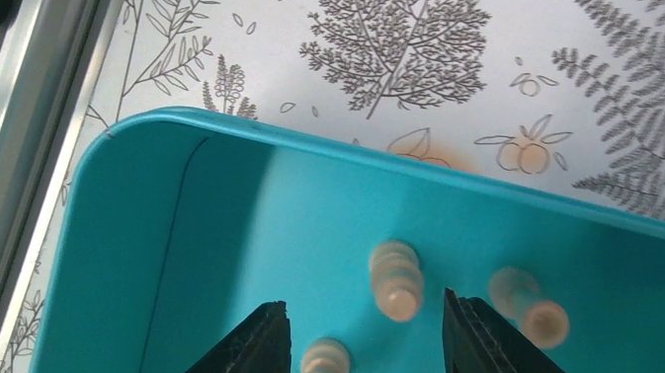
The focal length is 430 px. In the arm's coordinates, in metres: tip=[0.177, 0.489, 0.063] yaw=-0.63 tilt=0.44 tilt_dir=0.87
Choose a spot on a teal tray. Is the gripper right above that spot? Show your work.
Teal tray: pixel (233, 212)
Spot straight below the gripper: (375, 308)
Offset right in the image ≈ -0.048 m
Offset up in the image ≈ 0.022 m
Image right, in the arm's axes = (cos(yaw), sin(yaw)) = (cos(-0.63), sin(-0.63)) = (0.808, -0.589)
Image up, in the arm's axes = (-sin(yaw), cos(yaw)) = (0.589, 0.808)
Move = offset right * image right + offset up * image up = -0.048 * (0.808, -0.589) + 0.022 * (0.589, 0.808) = (-0.026, 0.046) m
Target = tip + move = (0.177, 0.489) + (-0.026, 0.046) = (0.151, 0.535) m
Length of the move = sqrt((-0.026)^2 + 0.046^2) = 0.053 m
Lined up (within 0.02 m)? 0.053 >= 0.02, so no
